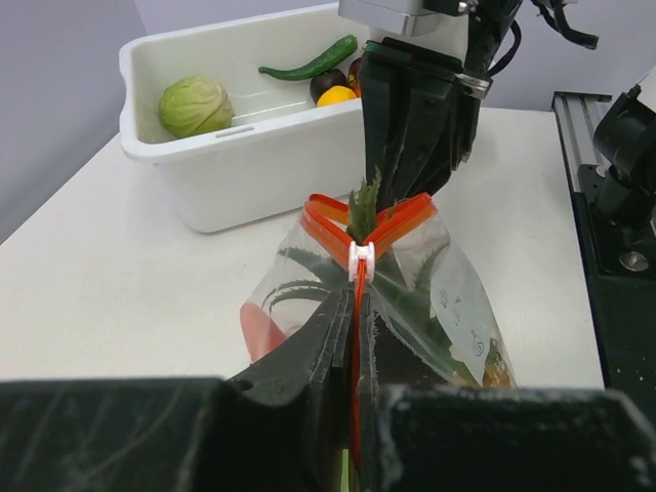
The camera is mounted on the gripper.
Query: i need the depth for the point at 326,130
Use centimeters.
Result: Roughly 48.3 centimeters
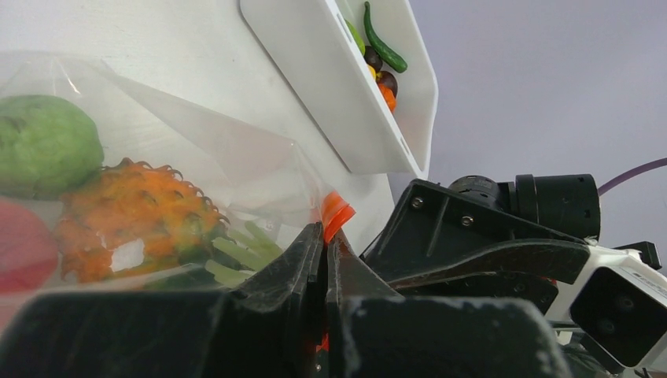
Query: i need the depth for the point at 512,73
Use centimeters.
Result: Roughly 70.5 centimeters
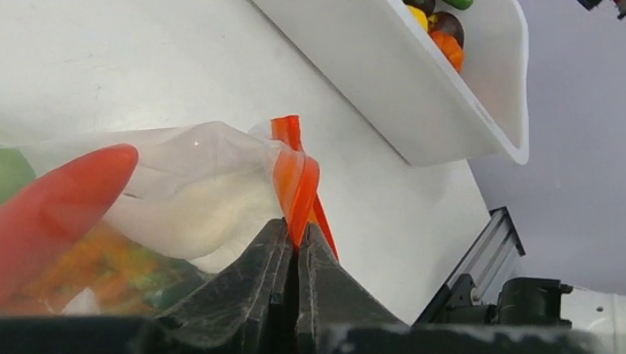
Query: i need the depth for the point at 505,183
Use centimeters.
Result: Roughly 85.3 centimeters
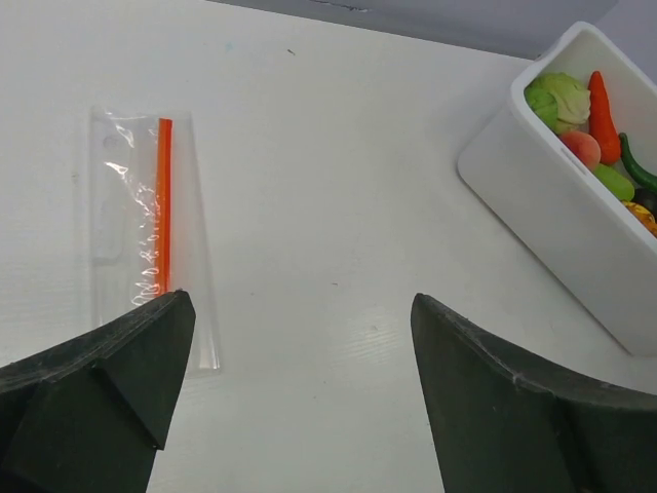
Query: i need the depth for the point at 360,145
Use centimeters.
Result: Roughly 57.1 centimeters
